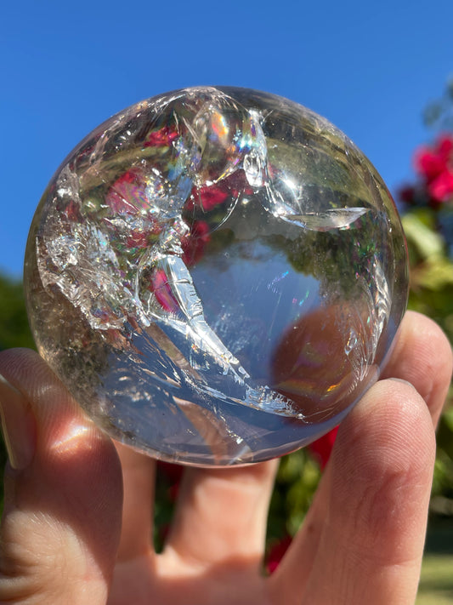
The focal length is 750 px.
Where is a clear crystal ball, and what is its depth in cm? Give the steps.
Pixel: (215, 274)
Endpoints: (25, 281), (405, 271)
Size in the image = sqrt((405 - 25)^2 + (281 - 271)^2) = 380 px
Actual size: about 6.3 cm
Distance from the camera = focal length * actual size / size in the image = 750 * 6.3 / 380 = 12.4 cm
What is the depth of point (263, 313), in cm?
12.0
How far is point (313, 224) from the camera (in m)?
0.122
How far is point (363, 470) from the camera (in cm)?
12.8
